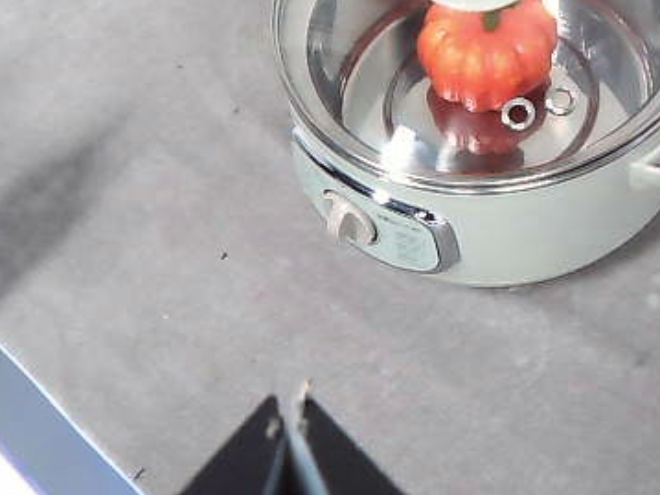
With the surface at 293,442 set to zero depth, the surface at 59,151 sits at 53.9 centimetres.
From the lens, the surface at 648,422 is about 48.3 centimetres away.
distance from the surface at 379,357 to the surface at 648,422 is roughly 15.9 centimetres
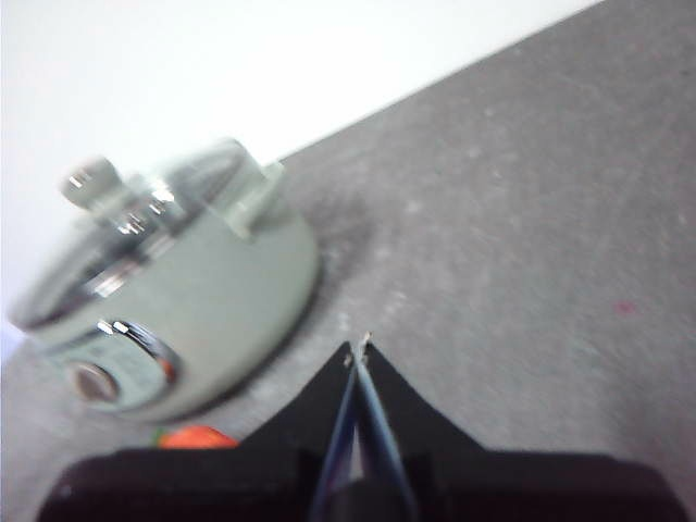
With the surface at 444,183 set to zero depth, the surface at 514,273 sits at -14.9 centimetres.
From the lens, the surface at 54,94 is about 86.7 centimetres away.
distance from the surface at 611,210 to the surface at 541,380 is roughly 14.0 centimetres
